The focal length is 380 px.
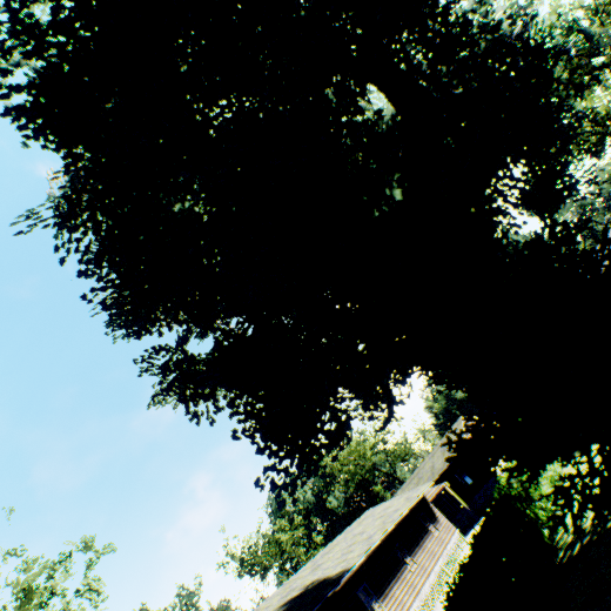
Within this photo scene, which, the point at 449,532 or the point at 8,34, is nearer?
the point at 8,34

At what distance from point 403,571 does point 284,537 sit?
4623 cm

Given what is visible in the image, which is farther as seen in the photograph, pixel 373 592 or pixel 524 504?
pixel 373 592

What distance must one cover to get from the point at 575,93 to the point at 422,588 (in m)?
35.7

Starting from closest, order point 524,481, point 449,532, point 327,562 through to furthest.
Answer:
1. point 524,481
2. point 327,562
3. point 449,532

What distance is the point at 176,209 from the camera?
14524mm

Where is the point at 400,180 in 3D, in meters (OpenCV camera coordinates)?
(3.91, -5.24, 15.78)

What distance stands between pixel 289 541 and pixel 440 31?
2919 inches

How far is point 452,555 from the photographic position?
29547 millimetres

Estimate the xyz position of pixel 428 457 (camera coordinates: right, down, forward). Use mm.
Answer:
(13996, 17445, 43607)

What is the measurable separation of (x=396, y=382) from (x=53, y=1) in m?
18.4

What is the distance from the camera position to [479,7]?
12826 mm

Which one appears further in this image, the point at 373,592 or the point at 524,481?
the point at 373,592

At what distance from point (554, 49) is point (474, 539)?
19.4m

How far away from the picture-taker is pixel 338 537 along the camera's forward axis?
28.9 meters

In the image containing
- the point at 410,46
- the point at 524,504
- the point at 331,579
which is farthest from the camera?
the point at 331,579

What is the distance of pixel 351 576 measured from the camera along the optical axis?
20780 millimetres

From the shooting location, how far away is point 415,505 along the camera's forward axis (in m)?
29.4

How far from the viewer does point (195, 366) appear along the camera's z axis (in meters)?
20.5

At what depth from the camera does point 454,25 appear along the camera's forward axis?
563 inches

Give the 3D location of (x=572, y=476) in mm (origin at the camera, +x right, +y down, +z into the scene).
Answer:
(7227, 4631, 10399)

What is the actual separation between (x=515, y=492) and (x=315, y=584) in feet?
37.8

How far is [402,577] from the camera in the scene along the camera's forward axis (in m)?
22.6
